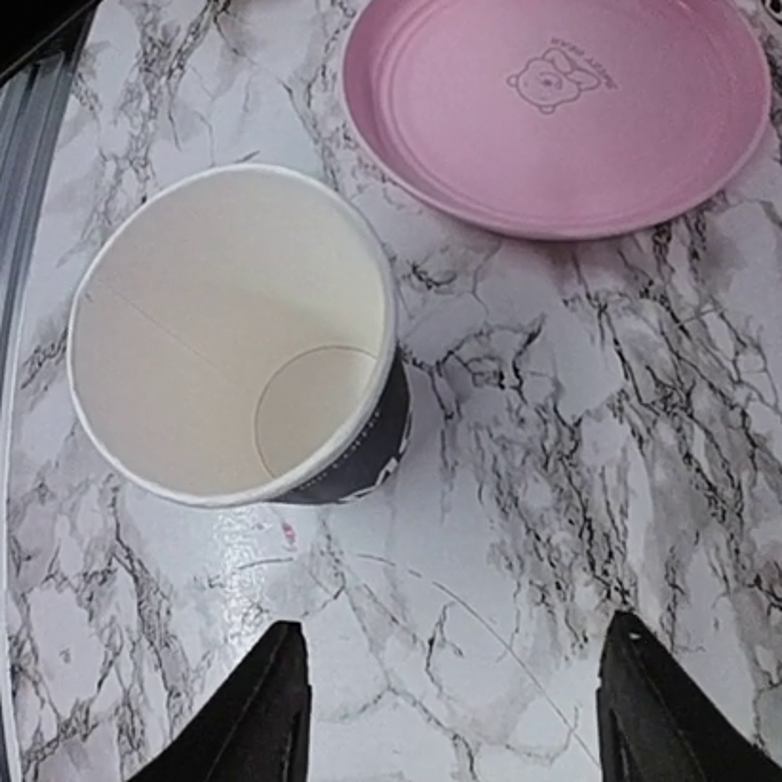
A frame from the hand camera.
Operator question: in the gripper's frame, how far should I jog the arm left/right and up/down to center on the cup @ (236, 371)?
In the gripper frame, pointing the fingers straight at the cup @ (236, 371) calls for a shift of 7.8 centimetres left and 3.1 centimetres down.
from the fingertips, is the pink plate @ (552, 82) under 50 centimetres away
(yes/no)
Yes.
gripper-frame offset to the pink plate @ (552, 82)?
It's 5.1 centimetres right, 6.0 centimetres up and 25.4 centimetres forward in the gripper's frame.
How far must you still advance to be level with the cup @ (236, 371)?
14.0 centimetres forward.
